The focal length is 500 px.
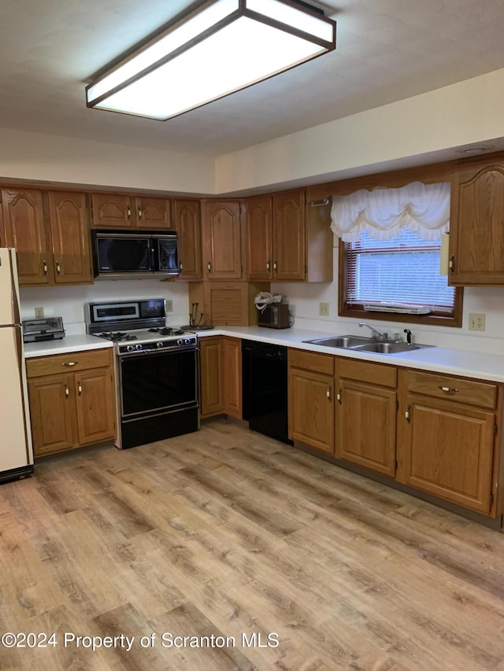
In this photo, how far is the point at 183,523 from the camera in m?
2.94

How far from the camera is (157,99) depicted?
8.38 ft

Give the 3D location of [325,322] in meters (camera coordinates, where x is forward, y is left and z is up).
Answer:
(4.43, -0.66, 0.12)

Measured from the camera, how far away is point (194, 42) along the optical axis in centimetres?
193

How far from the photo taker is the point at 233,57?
6.75 feet

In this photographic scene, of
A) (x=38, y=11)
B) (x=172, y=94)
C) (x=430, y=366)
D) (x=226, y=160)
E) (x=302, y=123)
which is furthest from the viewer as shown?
(x=226, y=160)

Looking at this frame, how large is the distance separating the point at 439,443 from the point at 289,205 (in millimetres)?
2321

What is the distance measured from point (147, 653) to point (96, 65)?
2614 mm

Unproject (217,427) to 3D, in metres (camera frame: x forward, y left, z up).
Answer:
(4.66, 0.32, -0.86)

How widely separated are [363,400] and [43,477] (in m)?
2.36

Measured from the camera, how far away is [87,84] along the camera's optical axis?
2.61 metres

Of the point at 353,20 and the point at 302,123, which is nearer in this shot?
the point at 353,20

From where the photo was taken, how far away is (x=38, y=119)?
3277mm

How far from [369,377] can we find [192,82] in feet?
6.77

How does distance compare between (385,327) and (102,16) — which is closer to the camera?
(102,16)

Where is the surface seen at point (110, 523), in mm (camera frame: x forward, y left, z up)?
(2957, 841, -1119)

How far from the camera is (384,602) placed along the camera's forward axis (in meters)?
2.23

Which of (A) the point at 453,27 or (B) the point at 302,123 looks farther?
(B) the point at 302,123

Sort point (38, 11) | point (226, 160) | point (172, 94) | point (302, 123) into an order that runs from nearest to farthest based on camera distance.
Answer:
point (38, 11) < point (172, 94) < point (302, 123) < point (226, 160)

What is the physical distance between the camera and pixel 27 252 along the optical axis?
3.86 m

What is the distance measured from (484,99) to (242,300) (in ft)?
8.95

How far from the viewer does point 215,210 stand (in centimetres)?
474

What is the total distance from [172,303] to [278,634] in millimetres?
3475
